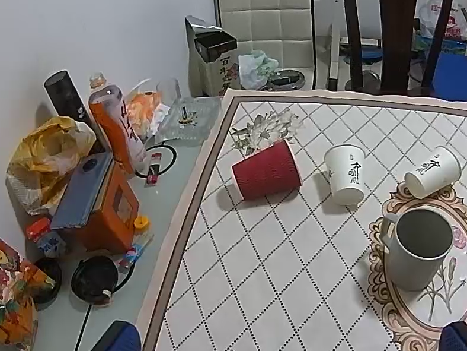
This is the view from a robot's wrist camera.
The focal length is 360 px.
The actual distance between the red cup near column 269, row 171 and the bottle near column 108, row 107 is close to 0.323 m.
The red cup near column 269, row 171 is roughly 0.103 m across.
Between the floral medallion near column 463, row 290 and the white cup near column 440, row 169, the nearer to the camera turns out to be the floral medallion.
